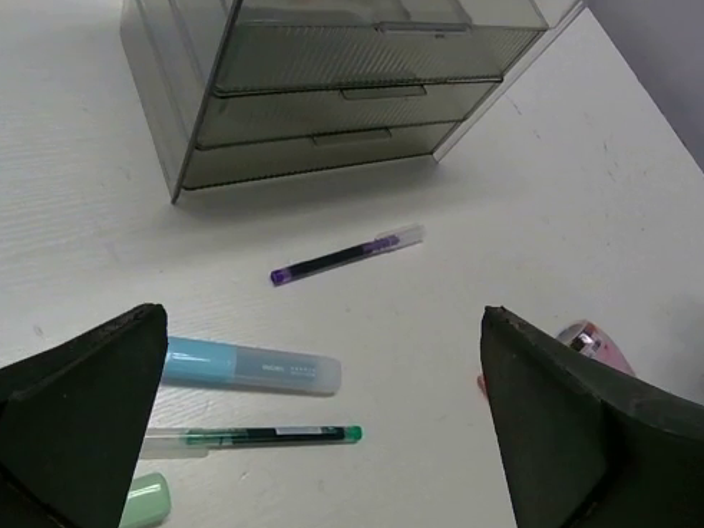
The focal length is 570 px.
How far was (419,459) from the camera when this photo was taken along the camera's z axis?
0.383 m

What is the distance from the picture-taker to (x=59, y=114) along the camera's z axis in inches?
15.00

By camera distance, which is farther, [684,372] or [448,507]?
[684,372]

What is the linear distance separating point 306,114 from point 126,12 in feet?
0.545

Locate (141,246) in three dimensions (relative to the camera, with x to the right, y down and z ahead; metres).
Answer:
(-0.138, -0.012, 0.366)

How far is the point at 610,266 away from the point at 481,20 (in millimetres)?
295

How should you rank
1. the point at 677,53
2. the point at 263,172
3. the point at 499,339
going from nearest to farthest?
the point at 499,339
the point at 263,172
the point at 677,53

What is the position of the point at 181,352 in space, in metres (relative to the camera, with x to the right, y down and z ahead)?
(-0.100, 0.052, 0.329)

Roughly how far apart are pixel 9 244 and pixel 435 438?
30.2 cm

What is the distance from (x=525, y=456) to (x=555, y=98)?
629 millimetres

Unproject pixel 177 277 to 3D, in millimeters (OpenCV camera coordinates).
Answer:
(-115, 9, 366)

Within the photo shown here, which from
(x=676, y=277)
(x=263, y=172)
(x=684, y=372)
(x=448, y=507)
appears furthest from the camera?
(x=676, y=277)

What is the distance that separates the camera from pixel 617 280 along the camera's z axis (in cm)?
55.8

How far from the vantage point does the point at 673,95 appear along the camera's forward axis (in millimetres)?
780

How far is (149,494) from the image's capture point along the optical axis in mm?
293

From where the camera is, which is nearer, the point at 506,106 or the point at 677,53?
the point at 506,106

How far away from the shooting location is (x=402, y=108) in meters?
0.413

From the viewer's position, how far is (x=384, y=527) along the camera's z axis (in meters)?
0.353

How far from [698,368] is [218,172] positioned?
488 mm

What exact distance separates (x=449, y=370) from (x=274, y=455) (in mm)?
151

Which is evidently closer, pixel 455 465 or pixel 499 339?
pixel 499 339

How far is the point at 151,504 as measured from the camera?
29.1 cm

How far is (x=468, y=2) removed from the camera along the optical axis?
391mm
